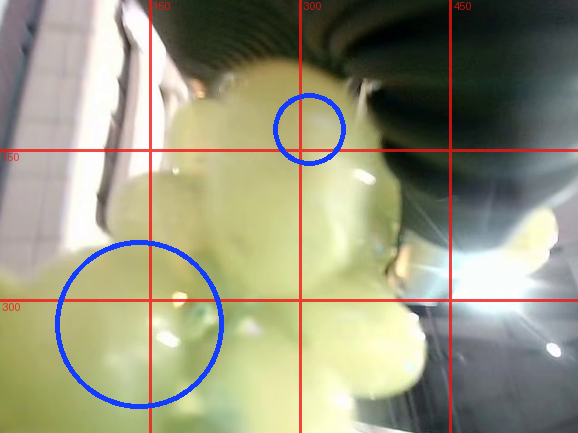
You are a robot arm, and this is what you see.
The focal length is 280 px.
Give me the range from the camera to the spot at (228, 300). Around 4.0 inches.
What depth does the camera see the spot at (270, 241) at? Around 3.3 inches.
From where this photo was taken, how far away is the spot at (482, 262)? Around 2.6 inches.
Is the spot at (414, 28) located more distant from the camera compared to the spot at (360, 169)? No.
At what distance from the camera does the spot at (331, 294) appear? Around 3.3 inches.
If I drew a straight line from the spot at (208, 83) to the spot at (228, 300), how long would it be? Around 2.7 inches.
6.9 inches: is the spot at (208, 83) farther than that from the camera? No.
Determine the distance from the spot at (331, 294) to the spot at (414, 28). Around 2.6 inches.
